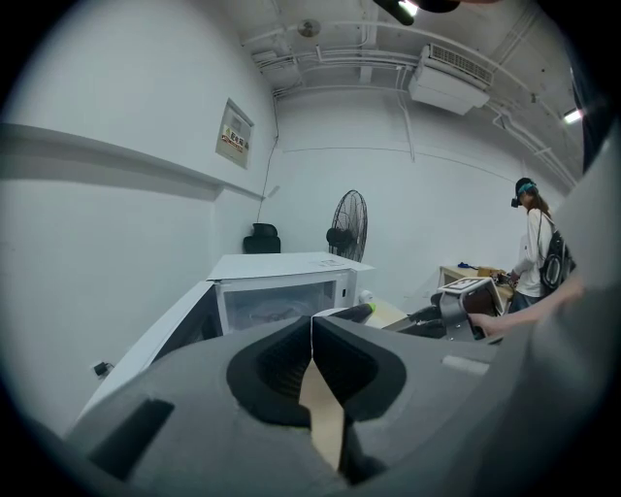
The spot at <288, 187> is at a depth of 1.73 m.
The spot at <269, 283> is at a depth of 0.31 m.
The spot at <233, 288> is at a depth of 0.28 m.
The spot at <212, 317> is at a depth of 0.23 m.
